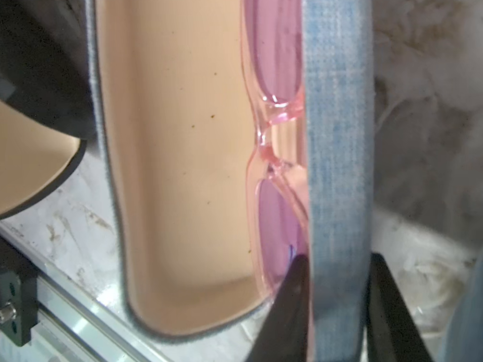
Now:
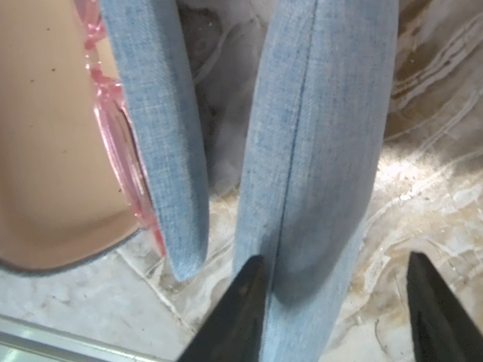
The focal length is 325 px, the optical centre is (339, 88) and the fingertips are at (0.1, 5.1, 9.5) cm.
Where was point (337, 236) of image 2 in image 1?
out of view
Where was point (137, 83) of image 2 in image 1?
[327, 215]
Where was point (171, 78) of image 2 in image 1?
[365, 210]
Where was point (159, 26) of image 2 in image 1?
[365, 144]
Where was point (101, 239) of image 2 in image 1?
[227, 307]
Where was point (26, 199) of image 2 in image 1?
[169, 252]
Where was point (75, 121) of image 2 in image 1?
[223, 172]
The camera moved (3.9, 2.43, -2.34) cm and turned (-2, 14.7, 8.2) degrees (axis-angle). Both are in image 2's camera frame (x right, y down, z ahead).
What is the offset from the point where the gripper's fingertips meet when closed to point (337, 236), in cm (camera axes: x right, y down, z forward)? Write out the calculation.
Match in image 1: out of view, so can't triangulate
Depth ≈ 9.4 cm
Right of the camera ≈ 0.0 cm
Down from the camera ≈ 4.0 cm
Offset = (right, down, depth) - fingertips = (0.0, 4.0, 9.4) - (0.1, 5.1, 9.5) = (-0.1, -1.1, -0.1) cm
Between the fingers? maybe
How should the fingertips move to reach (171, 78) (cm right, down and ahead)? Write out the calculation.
Match in image 1: (365, 210)
Lens distortion: small
Corrected for the turn = (365, 210) rotated by (2, -14.7, -8.2) degrees = (298, 199)
Disparity in x = 298 - 171 = 127 px
Pixels from centre = 298 - 339 = -41 px
Depth = (focal length * move right - pixels from centre * move ahead) / disparity = (325 * 3.9 - (-41) * (-2.34)) / 127 = (1267.5 - 95.94) / 127 = 1171.56 / 127 = 9.2 cm
Right of the camera = (x - centre x) * depth / focal length = (171 - 339) * 9.2 / 325 = -4.8 cm
Down from the camera = (y - centre y) * depth / focal length = (78 - 88) * 9.2 / 325 = -0.3 cm
Offset = (right, down, depth) - fingertips = (-4.8, -0.3, 9.2) - (0.1, 5.1, 9.5) = (-4.9, -5.4, -0.3) cm
Between the fingers? no
